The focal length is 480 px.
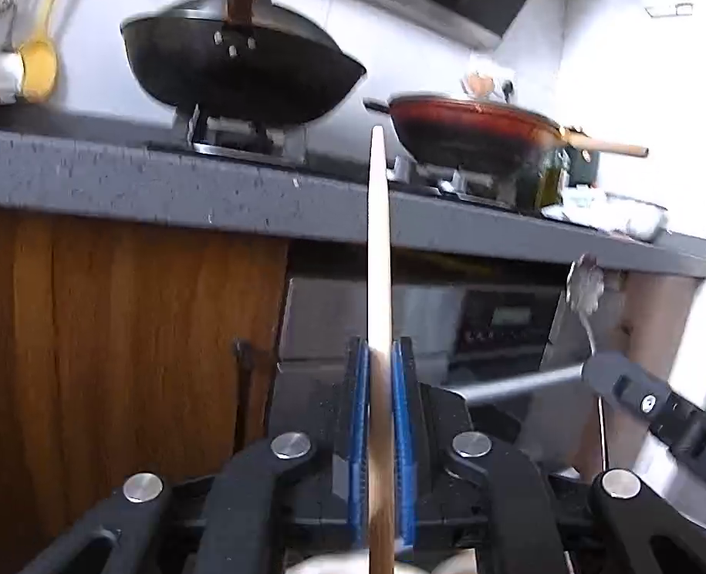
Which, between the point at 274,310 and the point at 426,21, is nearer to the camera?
the point at 274,310

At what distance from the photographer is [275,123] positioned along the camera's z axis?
0.603 m

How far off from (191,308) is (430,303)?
0.240 m

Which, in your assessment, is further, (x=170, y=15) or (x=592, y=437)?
(x=592, y=437)

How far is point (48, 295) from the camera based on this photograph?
29.3cm

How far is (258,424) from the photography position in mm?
408

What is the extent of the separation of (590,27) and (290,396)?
1386 millimetres

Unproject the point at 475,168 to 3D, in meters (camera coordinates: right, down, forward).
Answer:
(0.211, -0.202, 0.779)

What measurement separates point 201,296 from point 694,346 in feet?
3.688

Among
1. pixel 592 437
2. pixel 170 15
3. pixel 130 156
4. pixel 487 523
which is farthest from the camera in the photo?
pixel 592 437

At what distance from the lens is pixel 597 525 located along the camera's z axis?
6.4 centimetres

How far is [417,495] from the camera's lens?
7.5cm

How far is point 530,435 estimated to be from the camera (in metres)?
0.664

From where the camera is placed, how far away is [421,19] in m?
0.968

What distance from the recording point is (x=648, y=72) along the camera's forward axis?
1011mm

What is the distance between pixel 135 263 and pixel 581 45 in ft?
4.647

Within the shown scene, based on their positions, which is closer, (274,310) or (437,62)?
(274,310)

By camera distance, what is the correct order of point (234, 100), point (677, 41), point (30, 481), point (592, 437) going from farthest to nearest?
point (677, 41) → point (592, 437) → point (234, 100) → point (30, 481)

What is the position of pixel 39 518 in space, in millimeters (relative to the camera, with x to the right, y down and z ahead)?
(-286, 219, 327)

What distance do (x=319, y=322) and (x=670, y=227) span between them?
102.1 centimetres

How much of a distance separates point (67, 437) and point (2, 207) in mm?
189

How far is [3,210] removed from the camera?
259 millimetres

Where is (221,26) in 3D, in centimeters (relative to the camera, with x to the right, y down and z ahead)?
(-14.6, -27.6, 44.3)
